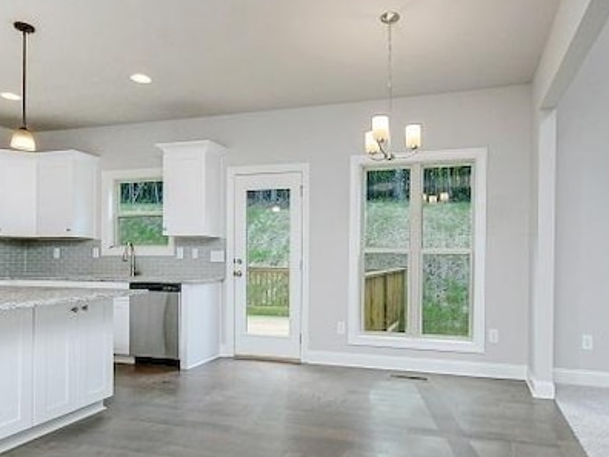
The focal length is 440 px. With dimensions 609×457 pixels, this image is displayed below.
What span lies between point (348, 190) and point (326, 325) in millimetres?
1483

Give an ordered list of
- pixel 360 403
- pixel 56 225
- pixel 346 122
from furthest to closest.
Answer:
pixel 56 225 → pixel 346 122 → pixel 360 403

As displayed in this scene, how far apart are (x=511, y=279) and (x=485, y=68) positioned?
6.40 feet

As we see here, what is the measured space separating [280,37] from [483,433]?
3211mm

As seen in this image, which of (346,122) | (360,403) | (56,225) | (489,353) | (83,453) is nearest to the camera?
(83,453)

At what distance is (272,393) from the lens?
372 centimetres

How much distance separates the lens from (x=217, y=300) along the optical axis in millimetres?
5169

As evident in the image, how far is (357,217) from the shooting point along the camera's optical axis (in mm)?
4672

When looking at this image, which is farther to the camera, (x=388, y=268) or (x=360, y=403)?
(x=388, y=268)

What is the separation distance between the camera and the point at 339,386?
3.84m

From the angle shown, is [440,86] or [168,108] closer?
[440,86]

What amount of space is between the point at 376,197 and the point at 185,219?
214 cm

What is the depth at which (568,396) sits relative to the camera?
3406 mm

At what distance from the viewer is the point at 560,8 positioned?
2.77 m

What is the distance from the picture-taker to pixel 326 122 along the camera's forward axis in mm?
4889

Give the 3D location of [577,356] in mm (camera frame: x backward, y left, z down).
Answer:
(-3768, -2545, 1188)

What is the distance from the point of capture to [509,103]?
4182mm

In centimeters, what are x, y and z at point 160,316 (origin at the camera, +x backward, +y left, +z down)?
(-478, 150, 95)

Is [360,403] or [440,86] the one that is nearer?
[360,403]

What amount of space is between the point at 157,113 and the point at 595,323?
5151 mm

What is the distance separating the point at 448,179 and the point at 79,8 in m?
3.36

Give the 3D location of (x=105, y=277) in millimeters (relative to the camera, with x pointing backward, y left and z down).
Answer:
(-5638, 2411, 627)

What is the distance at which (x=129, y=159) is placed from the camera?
5.78 metres
